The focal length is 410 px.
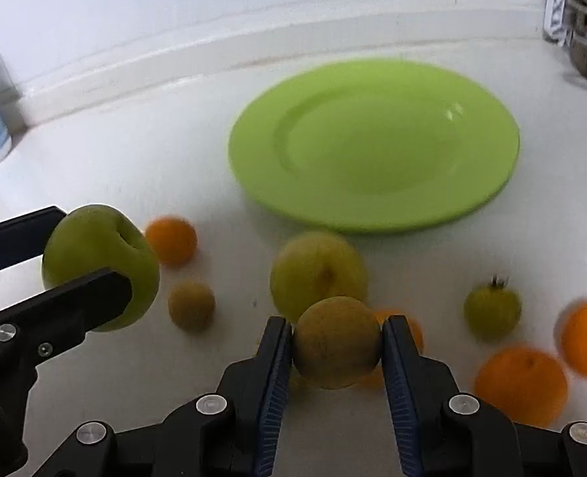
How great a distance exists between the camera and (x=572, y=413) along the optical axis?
0.148m

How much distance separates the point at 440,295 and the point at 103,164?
0.318 metres

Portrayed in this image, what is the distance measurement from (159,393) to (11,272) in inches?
7.56

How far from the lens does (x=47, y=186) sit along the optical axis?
1.163 ft

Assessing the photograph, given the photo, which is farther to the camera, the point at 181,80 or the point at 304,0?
the point at 181,80

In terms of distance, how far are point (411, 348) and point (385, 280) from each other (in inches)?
4.94

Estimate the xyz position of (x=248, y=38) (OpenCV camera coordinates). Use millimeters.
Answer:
(-54, -222, 417)

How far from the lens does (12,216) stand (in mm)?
334

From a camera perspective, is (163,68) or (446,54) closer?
(446,54)

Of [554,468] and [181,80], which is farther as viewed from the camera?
[181,80]

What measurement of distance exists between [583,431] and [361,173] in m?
0.234

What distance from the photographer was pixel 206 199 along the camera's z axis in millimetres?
295

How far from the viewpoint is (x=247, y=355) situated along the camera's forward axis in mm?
206

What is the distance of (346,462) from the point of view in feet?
0.528

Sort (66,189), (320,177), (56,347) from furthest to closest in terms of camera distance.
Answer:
(66,189) > (320,177) > (56,347)

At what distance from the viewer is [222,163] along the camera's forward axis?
0.321m

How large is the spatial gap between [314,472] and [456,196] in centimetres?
17.5

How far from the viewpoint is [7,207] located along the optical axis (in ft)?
1.140

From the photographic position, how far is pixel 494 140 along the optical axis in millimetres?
262

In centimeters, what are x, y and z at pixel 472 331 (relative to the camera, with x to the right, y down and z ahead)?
(9.0, 4.9, 19.0)

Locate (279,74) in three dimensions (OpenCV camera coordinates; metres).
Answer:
(-0.018, -0.177, 0.417)

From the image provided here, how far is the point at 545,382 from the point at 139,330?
0.700ft

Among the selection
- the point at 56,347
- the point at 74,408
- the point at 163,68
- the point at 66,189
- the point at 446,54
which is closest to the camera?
the point at 56,347
